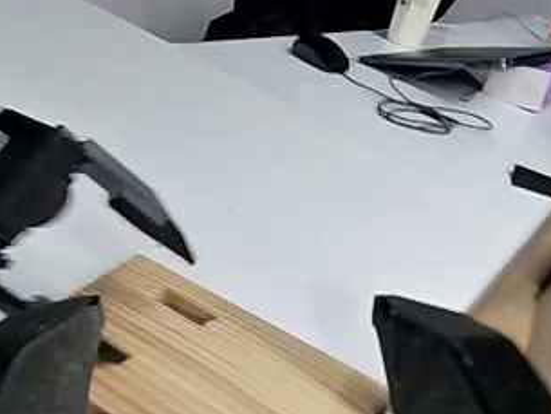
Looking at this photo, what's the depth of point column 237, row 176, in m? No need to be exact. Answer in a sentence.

The z-distance from the camera to point column 237, row 176 is 0.50 metres.

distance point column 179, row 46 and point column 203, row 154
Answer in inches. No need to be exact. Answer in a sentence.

The actual distance between point column 179, row 46 and point column 203, row 154 is close to 13 inches.

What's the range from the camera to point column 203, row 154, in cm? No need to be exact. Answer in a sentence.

From where the picture was taken, point column 203, row 154 is about 52 centimetres away.

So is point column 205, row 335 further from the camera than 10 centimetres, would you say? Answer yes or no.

yes

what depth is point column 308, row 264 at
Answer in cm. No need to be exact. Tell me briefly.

The depth of point column 308, row 264 is 40 centimetres.

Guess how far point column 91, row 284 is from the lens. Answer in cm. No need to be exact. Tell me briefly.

Point column 91, row 284 sits 32 centimetres from the camera.

